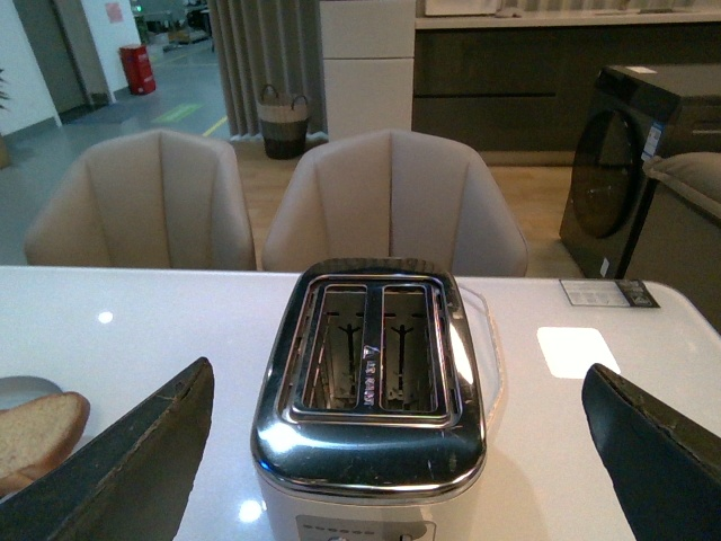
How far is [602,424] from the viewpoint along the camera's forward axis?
9.3 centimetres

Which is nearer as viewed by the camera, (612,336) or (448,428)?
(448,428)

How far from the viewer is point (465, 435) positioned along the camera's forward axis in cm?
27.5

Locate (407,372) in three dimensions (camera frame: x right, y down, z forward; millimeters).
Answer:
(48, 101, 466)

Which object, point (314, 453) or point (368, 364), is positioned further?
point (368, 364)

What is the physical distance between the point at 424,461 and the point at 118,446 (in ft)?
0.727

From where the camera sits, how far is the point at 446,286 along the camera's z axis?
41.0 cm

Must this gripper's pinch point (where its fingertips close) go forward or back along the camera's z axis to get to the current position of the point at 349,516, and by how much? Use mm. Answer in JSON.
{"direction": "forward", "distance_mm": 166}

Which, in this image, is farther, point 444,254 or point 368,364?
point 444,254

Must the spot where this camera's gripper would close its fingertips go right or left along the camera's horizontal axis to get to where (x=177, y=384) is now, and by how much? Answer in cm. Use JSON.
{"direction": "left", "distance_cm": 4.4}

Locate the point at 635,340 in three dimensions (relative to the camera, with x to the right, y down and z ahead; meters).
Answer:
(0.388, 0.092, 0.628)

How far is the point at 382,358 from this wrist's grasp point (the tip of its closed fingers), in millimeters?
235

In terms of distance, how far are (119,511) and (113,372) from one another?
60.4 centimetres

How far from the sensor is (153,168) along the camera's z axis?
3.148ft

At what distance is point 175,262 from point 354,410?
83.6cm

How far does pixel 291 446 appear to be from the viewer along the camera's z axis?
0.273 m

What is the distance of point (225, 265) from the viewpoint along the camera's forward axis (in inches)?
36.32

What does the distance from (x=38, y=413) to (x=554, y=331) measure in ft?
2.073

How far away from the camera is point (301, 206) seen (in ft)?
2.804

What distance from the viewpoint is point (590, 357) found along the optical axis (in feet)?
1.972

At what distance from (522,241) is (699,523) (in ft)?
2.621

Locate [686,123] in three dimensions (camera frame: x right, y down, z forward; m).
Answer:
(1.058, -0.494, 1.442)

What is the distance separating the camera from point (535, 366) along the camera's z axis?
0.586 metres

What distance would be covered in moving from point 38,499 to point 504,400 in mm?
537

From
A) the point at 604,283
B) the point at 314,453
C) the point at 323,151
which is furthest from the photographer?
the point at 323,151

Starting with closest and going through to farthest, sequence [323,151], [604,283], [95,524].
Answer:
[95,524], [604,283], [323,151]

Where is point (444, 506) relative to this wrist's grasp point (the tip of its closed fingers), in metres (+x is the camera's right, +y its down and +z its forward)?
(0.041, 0.113, 0.162)
